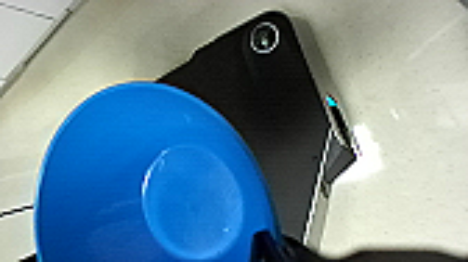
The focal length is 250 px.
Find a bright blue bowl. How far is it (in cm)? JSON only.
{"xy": [154, 193], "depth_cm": 19.7}
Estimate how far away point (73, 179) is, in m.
0.175
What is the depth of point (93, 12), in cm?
104.0
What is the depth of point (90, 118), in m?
0.168
